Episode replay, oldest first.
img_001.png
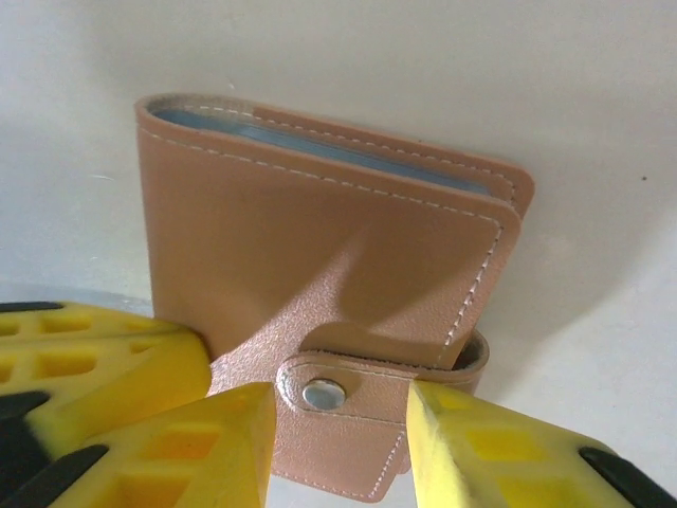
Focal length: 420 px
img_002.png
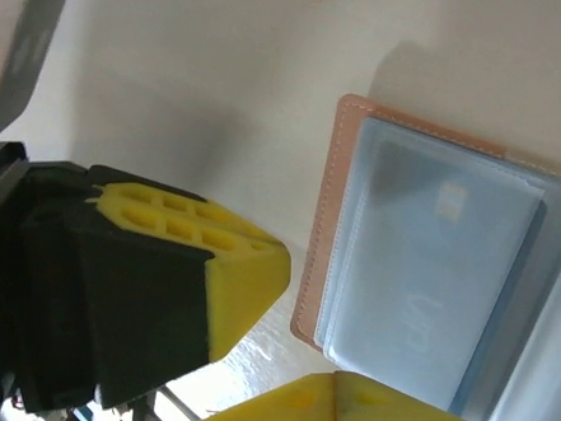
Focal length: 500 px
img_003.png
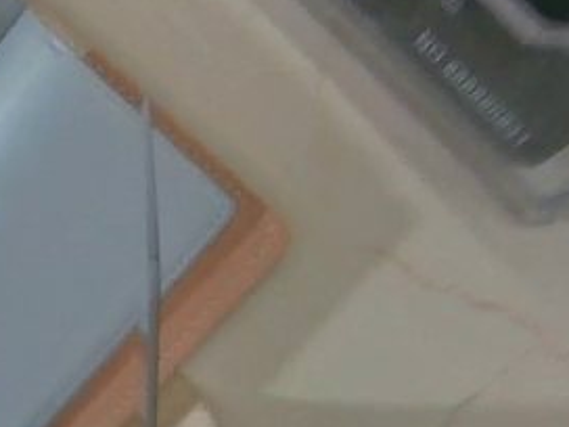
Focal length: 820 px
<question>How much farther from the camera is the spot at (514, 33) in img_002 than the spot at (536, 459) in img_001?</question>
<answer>7.1 centimeters</answer>
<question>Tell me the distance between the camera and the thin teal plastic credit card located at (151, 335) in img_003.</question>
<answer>about 16.9 centimeters</answer>
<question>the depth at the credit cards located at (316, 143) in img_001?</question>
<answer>about 8.5 centimeters</answer>
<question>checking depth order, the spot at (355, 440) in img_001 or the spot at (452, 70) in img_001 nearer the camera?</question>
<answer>the spot at (452, 70) in img_001</answer>
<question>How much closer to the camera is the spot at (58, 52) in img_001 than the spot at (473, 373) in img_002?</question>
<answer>6.2 centimeters</answer>
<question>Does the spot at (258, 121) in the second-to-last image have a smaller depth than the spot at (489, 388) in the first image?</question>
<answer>no</answer>
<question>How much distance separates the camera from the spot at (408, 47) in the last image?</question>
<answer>about 16.8 centimeters</answer>
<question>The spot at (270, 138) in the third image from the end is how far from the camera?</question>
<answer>about 8.5 centimeters</answer>
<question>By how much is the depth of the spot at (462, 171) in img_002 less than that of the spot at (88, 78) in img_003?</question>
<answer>3.0 centimeters</answer>
